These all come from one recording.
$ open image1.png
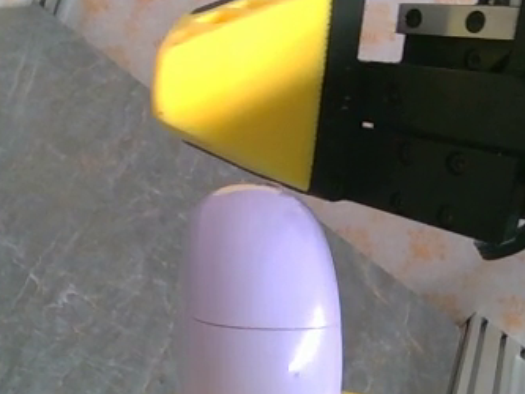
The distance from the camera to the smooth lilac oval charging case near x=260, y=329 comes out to 7.4 cm.
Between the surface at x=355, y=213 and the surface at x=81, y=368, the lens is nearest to the surface at x=81, y=368.
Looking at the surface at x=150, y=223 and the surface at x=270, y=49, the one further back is the surface at x=150, y=223.
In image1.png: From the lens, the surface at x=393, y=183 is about 18.3 cm away.
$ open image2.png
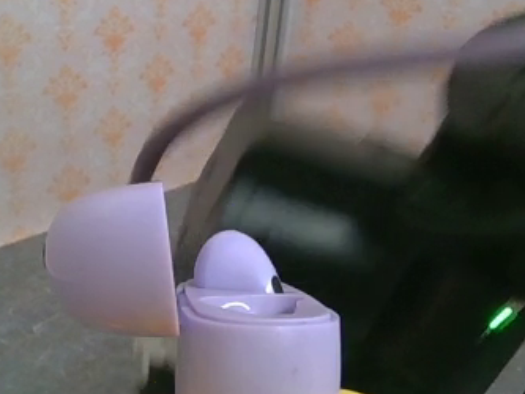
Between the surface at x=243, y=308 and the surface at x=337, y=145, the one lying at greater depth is the surface at x=337, y=145.
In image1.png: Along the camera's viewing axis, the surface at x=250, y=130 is 15.7 cm out.
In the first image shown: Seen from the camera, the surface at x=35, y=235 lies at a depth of 52.5 cm.
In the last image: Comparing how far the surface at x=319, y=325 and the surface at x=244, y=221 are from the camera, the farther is the surface at x=244, y=221.
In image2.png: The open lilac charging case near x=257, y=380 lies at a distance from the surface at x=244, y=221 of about 10.5 cm.
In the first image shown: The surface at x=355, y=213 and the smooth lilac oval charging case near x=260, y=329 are 75.2 cm apart.
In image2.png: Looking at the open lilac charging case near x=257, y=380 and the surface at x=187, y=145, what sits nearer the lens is the open lilac charging case near x=257, y=380.
